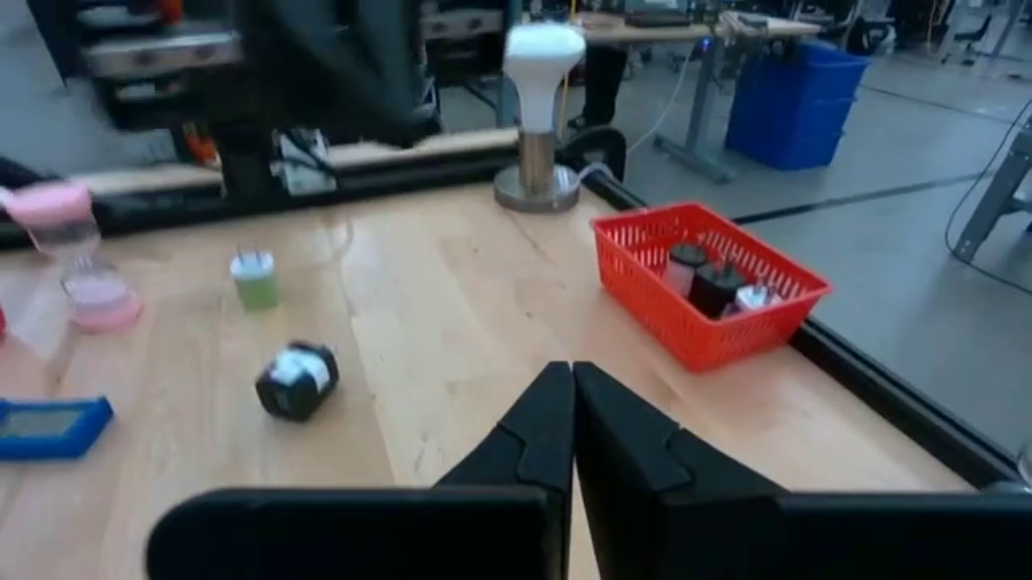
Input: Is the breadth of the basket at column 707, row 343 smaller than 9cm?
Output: no
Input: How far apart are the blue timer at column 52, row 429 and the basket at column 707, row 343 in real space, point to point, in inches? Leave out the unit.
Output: 15.5
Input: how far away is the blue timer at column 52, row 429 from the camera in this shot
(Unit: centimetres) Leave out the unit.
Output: 29.5
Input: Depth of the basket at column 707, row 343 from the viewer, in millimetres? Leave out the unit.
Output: 336
